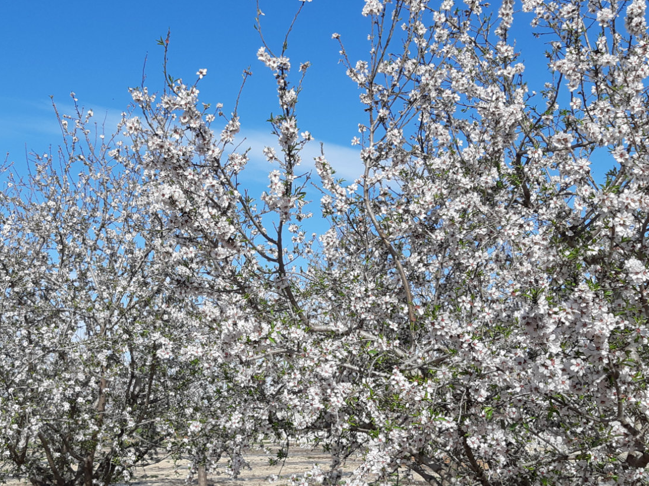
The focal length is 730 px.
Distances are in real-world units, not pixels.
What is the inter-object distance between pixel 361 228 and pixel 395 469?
2.88 meters

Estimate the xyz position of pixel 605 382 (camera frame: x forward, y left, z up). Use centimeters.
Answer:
(614, -226, -115)

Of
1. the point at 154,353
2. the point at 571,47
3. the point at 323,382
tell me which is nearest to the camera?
the point at 323,382

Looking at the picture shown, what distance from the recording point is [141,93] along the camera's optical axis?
30.2 feet

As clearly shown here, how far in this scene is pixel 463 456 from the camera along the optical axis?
7.36m

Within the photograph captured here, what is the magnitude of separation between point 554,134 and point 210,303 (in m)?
4.16

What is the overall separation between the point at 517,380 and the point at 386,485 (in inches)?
69.9

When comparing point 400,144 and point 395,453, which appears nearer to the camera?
point 395,453

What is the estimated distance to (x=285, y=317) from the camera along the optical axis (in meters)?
7.20

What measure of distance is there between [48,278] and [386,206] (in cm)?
705

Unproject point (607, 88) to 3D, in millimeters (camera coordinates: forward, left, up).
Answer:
(7470, -2653, 1439)

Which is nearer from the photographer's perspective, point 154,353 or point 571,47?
point 571,47

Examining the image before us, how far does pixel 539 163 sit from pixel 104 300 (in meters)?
7.52

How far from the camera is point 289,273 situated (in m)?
8.29

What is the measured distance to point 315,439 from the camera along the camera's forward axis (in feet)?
27.7

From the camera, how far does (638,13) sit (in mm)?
7461

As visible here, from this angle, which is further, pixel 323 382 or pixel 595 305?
pixel 323 382

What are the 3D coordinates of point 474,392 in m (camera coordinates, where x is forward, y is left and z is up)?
(6.66, -1.34, -1.35)

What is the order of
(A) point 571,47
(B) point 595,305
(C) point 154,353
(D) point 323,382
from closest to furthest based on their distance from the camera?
(B) point 595,305, (D) point 323,382, (A) point 571,47, (C) point 154,353

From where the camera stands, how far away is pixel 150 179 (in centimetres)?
1128

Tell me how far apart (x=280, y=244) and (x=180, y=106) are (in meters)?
1.83

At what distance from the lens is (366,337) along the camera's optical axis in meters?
7.37

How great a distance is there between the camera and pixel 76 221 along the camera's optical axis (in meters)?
13.2
